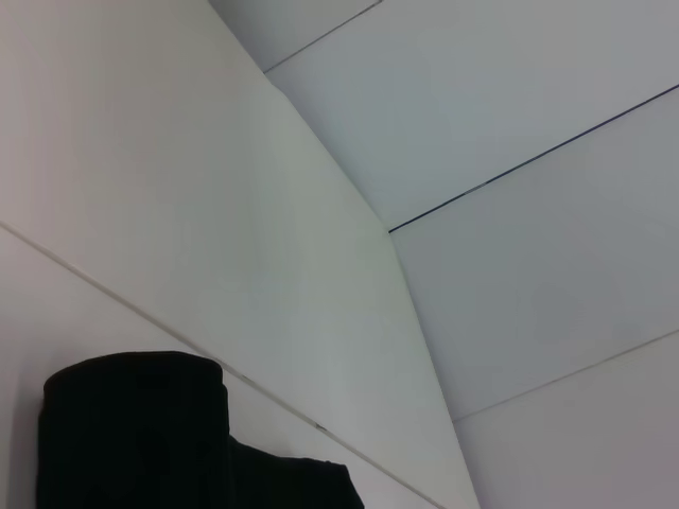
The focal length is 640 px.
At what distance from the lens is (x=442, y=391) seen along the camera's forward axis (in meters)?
1.04

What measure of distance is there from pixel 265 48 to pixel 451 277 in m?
0.49

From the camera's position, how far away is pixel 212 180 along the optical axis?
0.57 m

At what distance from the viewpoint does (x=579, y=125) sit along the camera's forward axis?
109.8 cm

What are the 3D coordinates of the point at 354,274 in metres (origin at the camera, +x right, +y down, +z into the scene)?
(0.031, 0.021, 0.865)

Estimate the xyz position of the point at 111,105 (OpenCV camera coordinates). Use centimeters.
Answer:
(-16.0, -11.1, 47.3)

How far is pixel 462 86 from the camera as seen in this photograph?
1.02 metres

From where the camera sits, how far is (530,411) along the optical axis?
3.133ft

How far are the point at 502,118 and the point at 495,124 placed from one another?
14 mm

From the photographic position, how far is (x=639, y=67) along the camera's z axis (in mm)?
1037

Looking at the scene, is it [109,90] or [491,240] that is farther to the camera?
[491,240]

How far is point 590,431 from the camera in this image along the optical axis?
90.2 centimetres

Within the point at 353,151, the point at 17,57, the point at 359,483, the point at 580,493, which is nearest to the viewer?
the point at 17,57

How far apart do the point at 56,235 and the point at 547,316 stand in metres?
0.82

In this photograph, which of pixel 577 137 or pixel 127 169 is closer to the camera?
pixel 127 169

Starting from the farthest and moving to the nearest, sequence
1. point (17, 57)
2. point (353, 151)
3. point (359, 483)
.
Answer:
point (353, 151) > point (359, 483) > point (17, 57)

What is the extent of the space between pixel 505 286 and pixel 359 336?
0.40 m

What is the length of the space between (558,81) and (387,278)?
416 mm

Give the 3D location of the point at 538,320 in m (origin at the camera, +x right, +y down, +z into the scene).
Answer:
(0.322, 0.097, 1.013)

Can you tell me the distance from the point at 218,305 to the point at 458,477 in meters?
0.54

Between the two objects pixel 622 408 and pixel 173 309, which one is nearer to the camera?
pixel 173 309

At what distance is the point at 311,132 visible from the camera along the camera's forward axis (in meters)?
1.02

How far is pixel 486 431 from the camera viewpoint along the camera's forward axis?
38.36 inches
